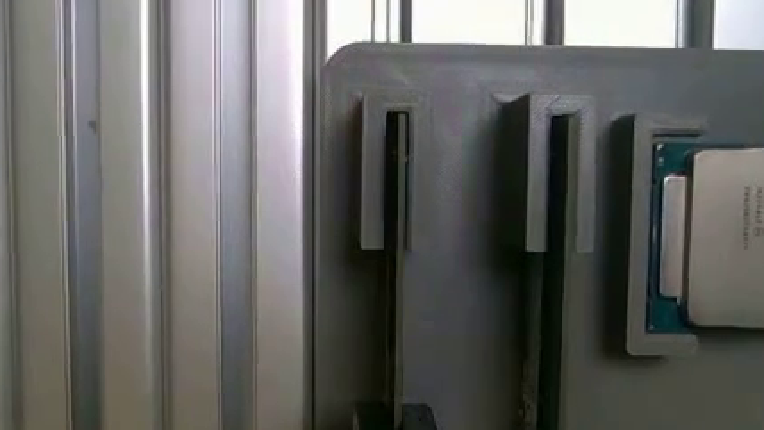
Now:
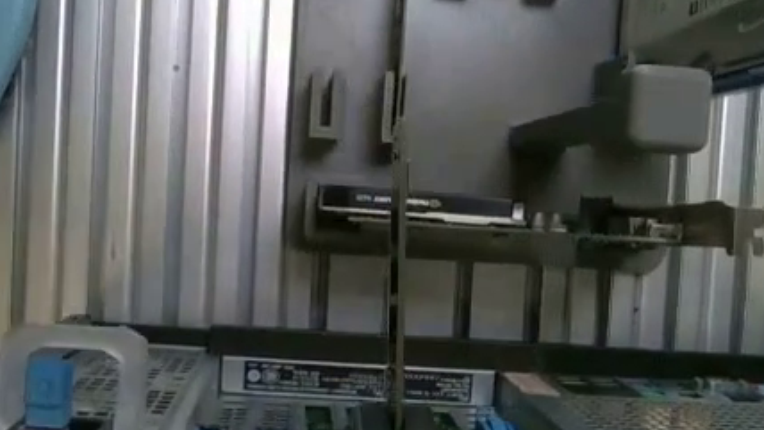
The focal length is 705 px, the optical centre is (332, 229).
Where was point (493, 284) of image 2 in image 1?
out of view
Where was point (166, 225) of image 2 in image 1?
out of view
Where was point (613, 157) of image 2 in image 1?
out of view
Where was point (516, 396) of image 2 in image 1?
out of view
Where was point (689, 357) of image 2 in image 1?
out of view
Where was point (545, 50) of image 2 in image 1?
out of view
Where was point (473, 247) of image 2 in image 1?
out of view
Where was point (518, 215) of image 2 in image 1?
out of view
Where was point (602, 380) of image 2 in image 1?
out of view
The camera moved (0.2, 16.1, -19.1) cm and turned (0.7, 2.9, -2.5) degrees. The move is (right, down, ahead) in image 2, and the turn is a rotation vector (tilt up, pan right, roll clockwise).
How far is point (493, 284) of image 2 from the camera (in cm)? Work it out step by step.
In image 1: out of view, so can't triangulate
Depth by eye ≈ 38.8 cm
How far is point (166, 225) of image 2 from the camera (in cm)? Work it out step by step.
In image 1: out of view, so can't triangulate
Depth by eye ≈ 37.5 cm
